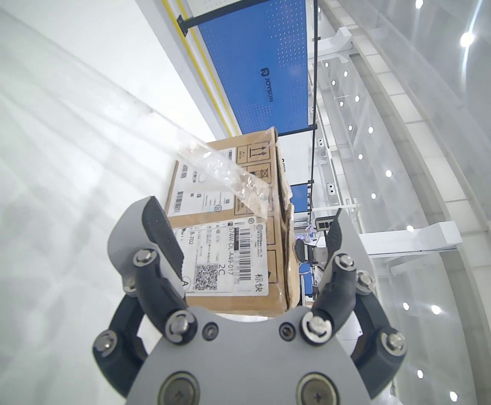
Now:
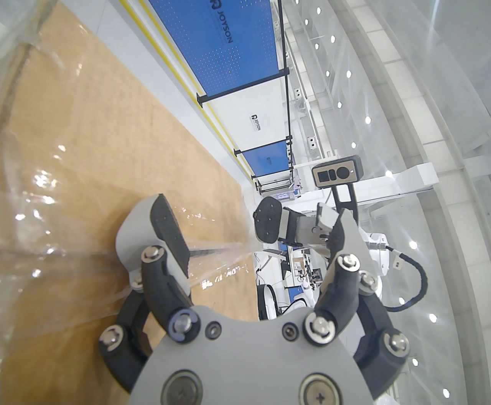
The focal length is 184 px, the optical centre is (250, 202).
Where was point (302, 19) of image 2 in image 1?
[330, 80]
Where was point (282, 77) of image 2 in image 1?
[310, 131]
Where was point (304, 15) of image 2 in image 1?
[332, 76]
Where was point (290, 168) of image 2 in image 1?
[308, 211]
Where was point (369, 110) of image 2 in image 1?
[390, 164]
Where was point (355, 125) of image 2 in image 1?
[375, 177]
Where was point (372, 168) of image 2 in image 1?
[393, 221]
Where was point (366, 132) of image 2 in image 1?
[387, 184]
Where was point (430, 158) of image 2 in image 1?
[452, 217]
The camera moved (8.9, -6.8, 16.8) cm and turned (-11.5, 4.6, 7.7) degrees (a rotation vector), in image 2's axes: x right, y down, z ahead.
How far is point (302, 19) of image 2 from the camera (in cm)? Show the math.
Match in image 1: (330, 80)
Lens distortion: too large to triangulate
Depth by eye ~ 910.5 cm
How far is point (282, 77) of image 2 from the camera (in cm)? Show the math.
Match in image 1: (310, 131)
Lens distortion: small
Without the rotation = (310, 131) rotated by (11.5, -4.6, -7.7) degrees = (286, 79)
Disparity in x = 286 - 282 = 4 px, too small to triangulate
Depth by eye ~ 220.4 cm
